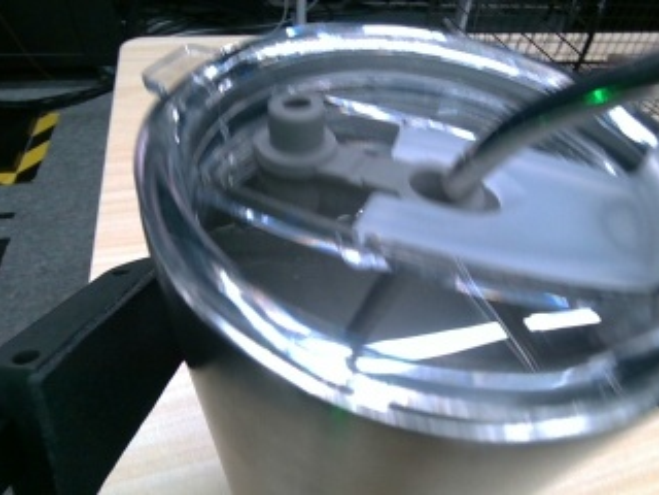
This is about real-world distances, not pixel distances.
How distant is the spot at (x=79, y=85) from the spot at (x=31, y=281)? Approx. 34.4 in.
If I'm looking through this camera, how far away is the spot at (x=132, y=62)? Approx. 16.6 in.
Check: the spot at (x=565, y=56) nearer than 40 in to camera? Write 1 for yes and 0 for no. 1
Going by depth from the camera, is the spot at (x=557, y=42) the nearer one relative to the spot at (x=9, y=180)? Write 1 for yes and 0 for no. 1
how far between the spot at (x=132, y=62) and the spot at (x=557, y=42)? Approx. 20.6 in.
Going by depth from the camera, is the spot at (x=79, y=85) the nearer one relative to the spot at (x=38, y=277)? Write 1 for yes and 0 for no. 0
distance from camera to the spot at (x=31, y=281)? Approx. 40.5 in.
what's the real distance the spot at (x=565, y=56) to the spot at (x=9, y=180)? Approx. 53.3 in.
